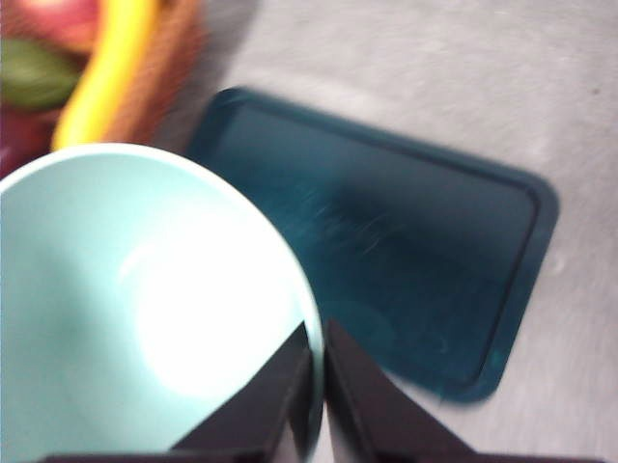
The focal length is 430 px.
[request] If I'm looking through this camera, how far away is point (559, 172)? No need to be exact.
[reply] Point (559, 172) sits about 12 in away.
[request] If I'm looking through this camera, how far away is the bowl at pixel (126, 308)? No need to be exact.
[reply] The bowl at pixel (126, 308) sits about 7 in away.
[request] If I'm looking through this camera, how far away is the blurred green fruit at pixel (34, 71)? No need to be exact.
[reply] The blurred green fruit at pixel (34, 71) sits about 13 in away.
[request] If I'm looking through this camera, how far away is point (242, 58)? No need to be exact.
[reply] Point (242, 58) sits about 14 in away.
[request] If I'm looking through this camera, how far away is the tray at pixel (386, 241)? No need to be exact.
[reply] The tray at pixel (386, 241) sits about 12 in away.
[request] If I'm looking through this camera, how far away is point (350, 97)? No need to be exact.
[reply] Point (350, 97) sits about 13 in away.
